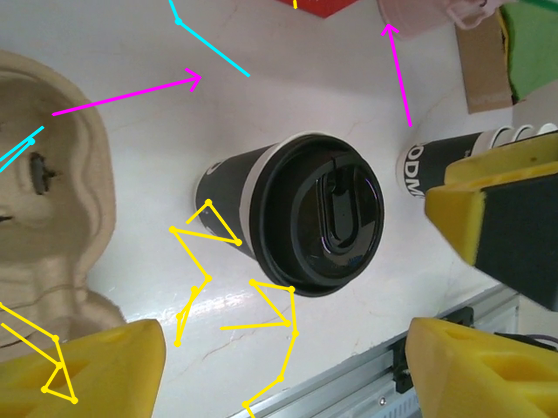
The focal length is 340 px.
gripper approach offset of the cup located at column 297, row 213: 7.6 centimeters.
